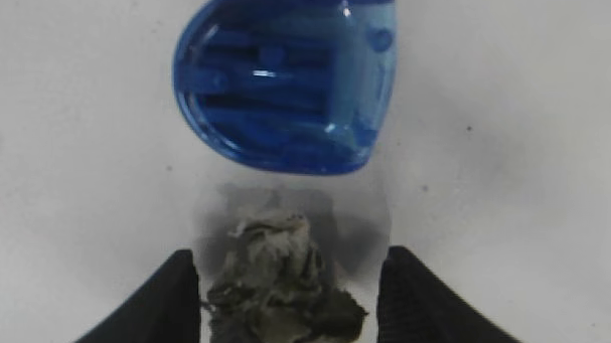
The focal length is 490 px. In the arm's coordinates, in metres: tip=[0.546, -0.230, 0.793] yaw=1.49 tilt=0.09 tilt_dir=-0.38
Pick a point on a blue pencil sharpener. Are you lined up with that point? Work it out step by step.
Blue pencil sharpener: pixel (284, 73)
Going straight down, the gripper lands at: (286, 262)
Error right in the image ≈ 0.000 m
Error up in the image ≈ 0.051 m
Image right, in the arm's axes = (cos(yaw), sin(yaw)) = (cos(1.49), sin(1.49)) = (0.081, 0.997)
Image up, in the arm's axes = (-sin(yaw), cos(yaw)) = (-0.997, 0.081)
Move = error right × image right + error up × image up = 0.000 × (0.081, 0.997) + 0.051 × (-0.997, 0.081) = (-0.051, 0.004) m
Target = tip + move = (0.546, -0.230) + (-0.051, 0.004) = (0.495, -0.226) m
Length of the move = √((-0.051)² + 0.004²) = 0.051 m
Lined up (within 0.02 m)? 0.051 ≥ 0.02, so no
